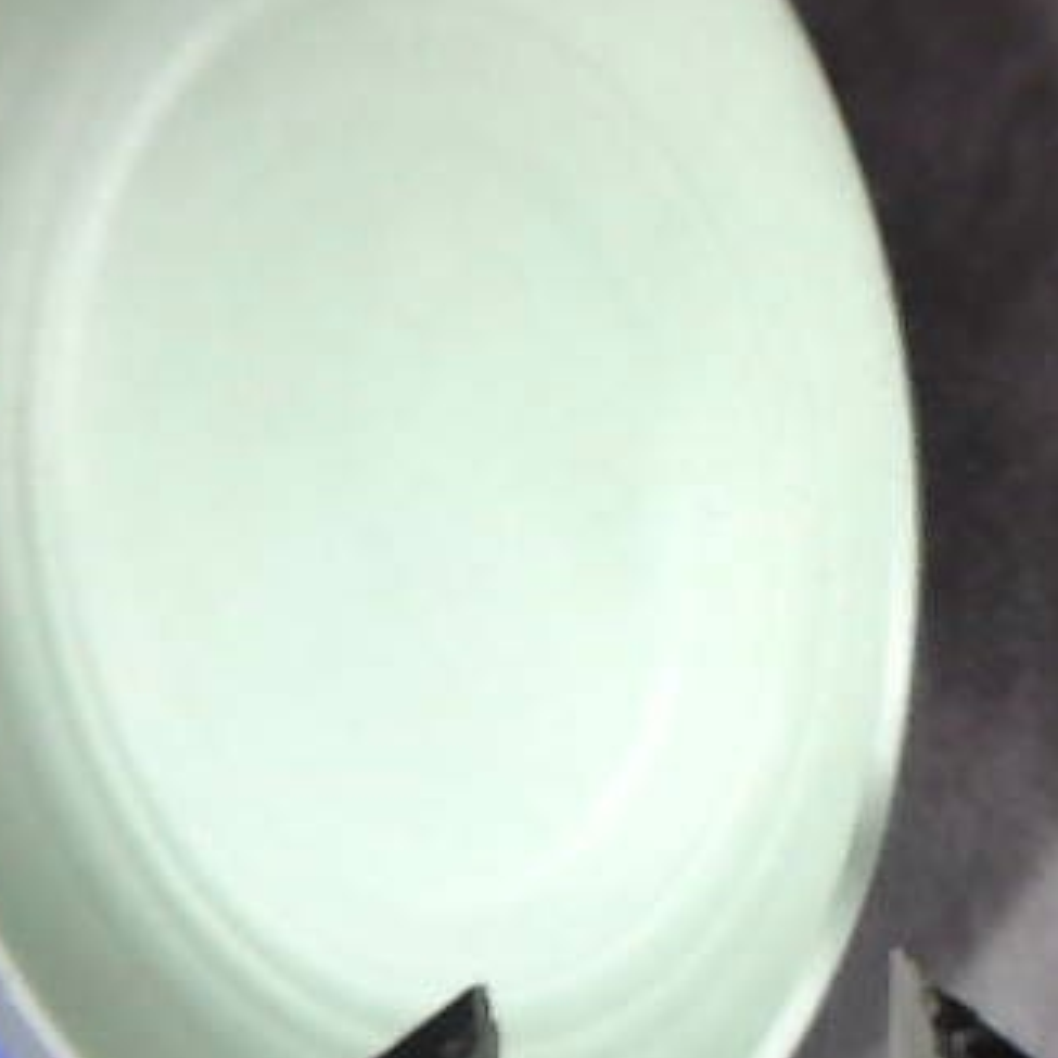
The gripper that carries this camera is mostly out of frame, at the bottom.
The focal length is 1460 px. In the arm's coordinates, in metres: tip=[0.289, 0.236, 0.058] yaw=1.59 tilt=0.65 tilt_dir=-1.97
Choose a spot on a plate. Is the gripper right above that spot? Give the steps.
Plate: at (389, 499)
Going straight down, the gripper lands at: (819, 974)
Offset right in the picture ≈ -0.083 m
Offset up in the picture ≈ 0.051 m
Picture right, in the arm's axes = (cos(yaw), sin(yaw)) = (cos(1.59), sin(1.59)) = (-0.019, 1.000)
Picture up, in the arm's axes = (-sin(yaw), cos(yaw)) = (-1.000, -0.019)
Move = offset right * picture right + offset up * picture up = -0.083 * (-0.019, 1.000) + 0.051 * (-1.000, -0.019) = (-0.049, -0.084) m
Target = tip + move = (0.289, 0.236) + (-0.049, -0.084) = (0.240, 0.152) m
Distance to move = sqrt((-0.049)^2 + (-0.084)^2) = 0.097 m
Lined up (within 0.02 m)? 0.097 >= 0.02, so no
